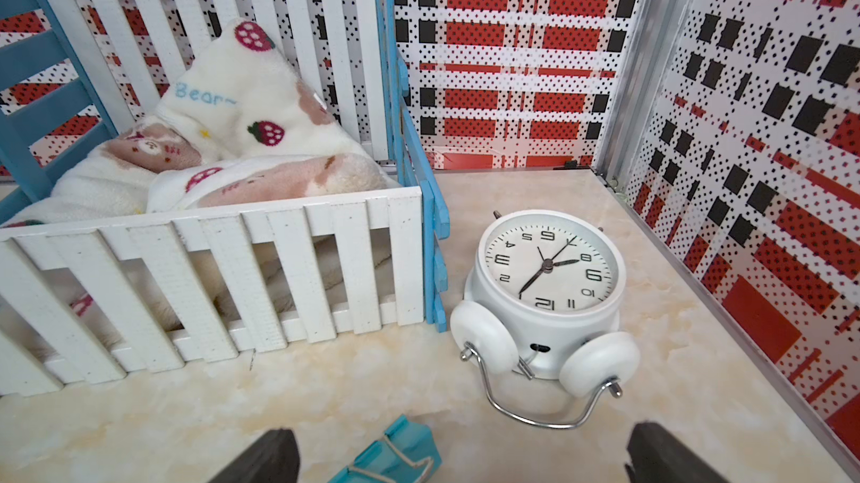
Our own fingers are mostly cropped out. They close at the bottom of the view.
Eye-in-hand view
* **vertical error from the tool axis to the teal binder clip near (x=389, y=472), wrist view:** down 7.7 cm
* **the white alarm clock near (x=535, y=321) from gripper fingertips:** 12.8 cm
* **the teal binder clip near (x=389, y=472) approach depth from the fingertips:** 4.6 cm
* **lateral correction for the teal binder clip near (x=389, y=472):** left
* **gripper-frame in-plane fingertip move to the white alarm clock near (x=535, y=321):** right 4.5 cm and down 4.3 cm
